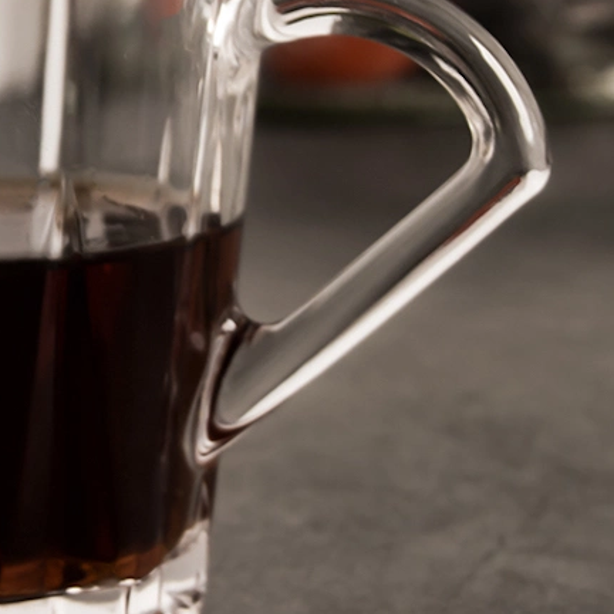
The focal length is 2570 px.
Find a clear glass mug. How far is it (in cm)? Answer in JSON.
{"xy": [23, 185], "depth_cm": 33.7}
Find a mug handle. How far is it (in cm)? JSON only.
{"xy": [411, 240], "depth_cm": 34.4}
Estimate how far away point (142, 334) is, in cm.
33.9
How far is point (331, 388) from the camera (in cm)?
46.9
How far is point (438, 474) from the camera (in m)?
0.42
